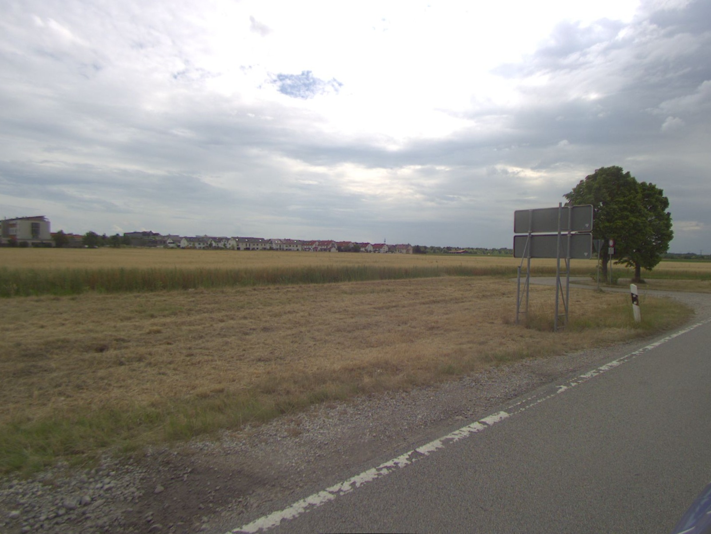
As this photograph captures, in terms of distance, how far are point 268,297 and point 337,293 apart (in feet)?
9.70

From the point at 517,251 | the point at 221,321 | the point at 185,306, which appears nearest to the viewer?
the point at 221,321

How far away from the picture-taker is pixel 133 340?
8186 millimetres

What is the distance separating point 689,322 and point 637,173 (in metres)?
25.3

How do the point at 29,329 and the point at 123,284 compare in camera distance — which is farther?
the point at 123,284

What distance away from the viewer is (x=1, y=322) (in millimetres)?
9592

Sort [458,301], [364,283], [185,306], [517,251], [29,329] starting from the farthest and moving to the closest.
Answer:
[364,283] → [458,301] → [185,306] → [517,251] → [29,329]

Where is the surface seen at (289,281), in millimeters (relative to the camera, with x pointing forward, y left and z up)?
(22214, 3289, -709)

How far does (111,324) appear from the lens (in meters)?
9.49

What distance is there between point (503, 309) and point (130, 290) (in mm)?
13598

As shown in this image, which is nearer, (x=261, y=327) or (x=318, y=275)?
(x=261, y=327)

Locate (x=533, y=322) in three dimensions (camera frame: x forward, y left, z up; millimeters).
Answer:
(10769, -4400, -1333)

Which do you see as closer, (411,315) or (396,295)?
(411,315)

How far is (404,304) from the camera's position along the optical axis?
14.7 metres

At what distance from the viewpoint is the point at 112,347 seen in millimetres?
7634

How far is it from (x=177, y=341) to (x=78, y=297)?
8.11 m

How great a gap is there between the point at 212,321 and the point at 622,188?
103 ft

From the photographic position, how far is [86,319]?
10.5 meters

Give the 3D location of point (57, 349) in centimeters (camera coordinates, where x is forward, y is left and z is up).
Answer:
(718, 472, -126)

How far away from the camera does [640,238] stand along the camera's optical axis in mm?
30639

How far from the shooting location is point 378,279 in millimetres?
26233

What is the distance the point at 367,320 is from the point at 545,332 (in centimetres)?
414

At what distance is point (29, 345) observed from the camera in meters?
7.27
